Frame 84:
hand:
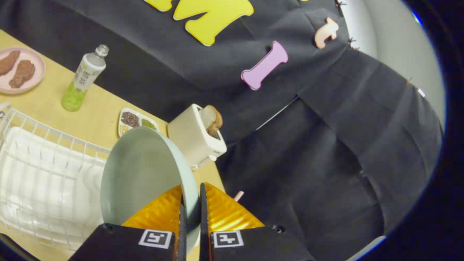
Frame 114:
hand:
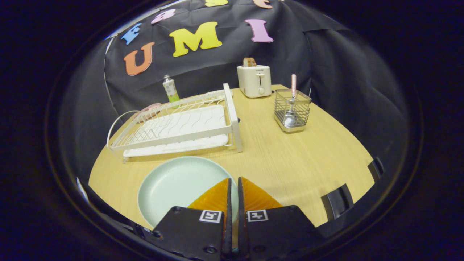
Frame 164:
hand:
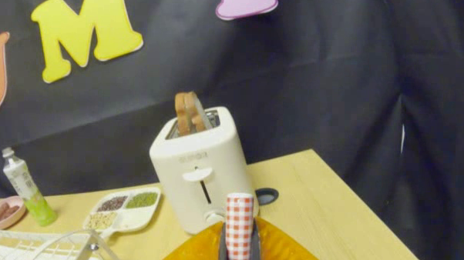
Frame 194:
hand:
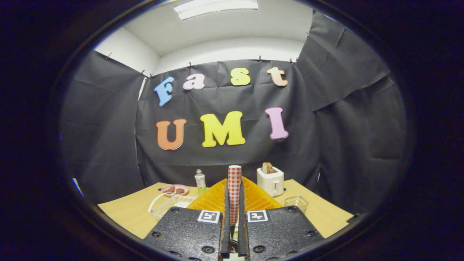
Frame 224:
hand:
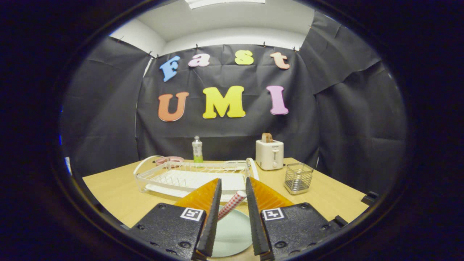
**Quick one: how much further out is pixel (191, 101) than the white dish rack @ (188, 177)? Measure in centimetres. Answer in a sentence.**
The difference in camera distance, pixel (191, 101) minus the white dish rack @ (188, 177), is 46.7cm.

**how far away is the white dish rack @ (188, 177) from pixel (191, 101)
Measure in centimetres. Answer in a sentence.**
Measured point to point, pixel (191, 101) and the white dish rack @ (188, 177) are 72.4cm apart.

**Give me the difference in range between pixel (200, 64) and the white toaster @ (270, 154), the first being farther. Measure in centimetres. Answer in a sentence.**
The front-to-back separation from the white toaster @ (270, 154) back to pixel (200, 64) is 34.6cm.

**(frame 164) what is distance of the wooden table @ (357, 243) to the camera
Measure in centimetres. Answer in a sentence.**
Seen from the camera, the wooden table @ (357, 243) lies at a depth of 25.2cm.

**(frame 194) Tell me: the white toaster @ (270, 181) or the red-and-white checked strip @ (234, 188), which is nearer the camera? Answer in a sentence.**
Of the white toaster @ (270, 181) and the red-and-white checked strip @ (234, 188), the lower depth value goes to the red-and-white checked strip.

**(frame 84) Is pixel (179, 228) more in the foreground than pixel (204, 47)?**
yep

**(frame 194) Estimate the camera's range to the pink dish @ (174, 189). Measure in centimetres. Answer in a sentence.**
In camera coordinates, the pink dish @ (174, 189) has a depth of 64.9cm.

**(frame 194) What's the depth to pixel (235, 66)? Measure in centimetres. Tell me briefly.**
From the lens, pixel (235, 66) is about 103.5cm away.

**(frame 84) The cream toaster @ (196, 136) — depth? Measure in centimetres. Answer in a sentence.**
The range from the camera to the cream toaster @ (196, 136) is 54.6cm.

